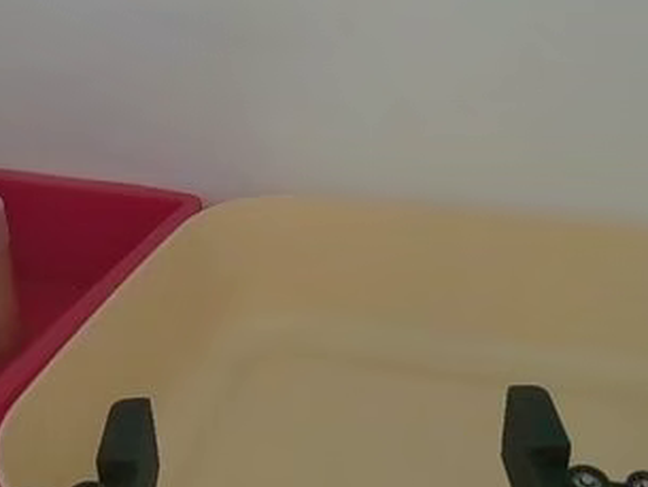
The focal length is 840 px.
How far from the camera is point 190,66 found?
0.44m

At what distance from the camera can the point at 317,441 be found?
385 mm

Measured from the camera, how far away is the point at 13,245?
492 millimetres

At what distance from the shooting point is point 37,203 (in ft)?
1.56

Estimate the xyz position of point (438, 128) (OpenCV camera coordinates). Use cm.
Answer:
(5.7, -5.7, 41.6)

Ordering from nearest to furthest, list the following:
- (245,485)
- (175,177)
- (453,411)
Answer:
1. (245,485)
2. (453,411)
3. (175,177)

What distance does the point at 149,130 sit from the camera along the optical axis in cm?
46.1

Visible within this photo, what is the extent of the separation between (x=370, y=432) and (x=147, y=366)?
0.352ft

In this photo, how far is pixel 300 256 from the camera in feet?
1.46

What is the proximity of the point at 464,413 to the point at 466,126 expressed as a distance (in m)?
0.14

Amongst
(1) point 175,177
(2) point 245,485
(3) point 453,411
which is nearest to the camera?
(2) point 245,485

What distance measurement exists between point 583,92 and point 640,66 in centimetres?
2.7

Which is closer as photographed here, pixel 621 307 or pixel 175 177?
pixel 621 307

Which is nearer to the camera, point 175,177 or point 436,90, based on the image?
point 436,90

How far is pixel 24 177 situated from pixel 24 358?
19.8cm

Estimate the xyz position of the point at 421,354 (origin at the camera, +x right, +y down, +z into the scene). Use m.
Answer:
(0.051, 0.058, 0.440)

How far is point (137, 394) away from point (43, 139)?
196 millimetres

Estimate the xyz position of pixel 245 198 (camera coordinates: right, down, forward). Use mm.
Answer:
(-41, -23, 434)

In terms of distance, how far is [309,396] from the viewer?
16.19 inches

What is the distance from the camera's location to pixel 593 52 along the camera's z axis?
1.234 feet

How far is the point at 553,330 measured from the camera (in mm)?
420

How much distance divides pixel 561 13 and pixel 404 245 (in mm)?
134

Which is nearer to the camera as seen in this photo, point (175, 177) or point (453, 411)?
point (453, 411)
